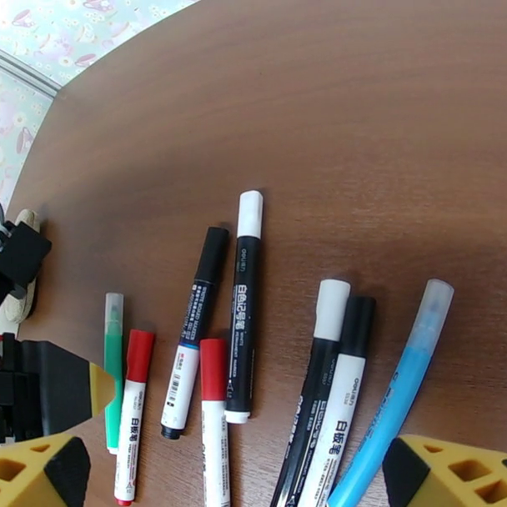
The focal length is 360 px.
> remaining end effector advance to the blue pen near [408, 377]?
5.5 cm
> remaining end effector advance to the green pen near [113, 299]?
18.1 cm
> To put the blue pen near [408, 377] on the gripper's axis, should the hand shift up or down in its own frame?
Down
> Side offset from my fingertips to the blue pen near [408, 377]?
Right by 7.6 cm
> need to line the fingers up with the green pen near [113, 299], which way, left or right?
Left
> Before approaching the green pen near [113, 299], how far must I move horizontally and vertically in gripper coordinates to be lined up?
Left by 11.1 cm, down by 5.7 cm
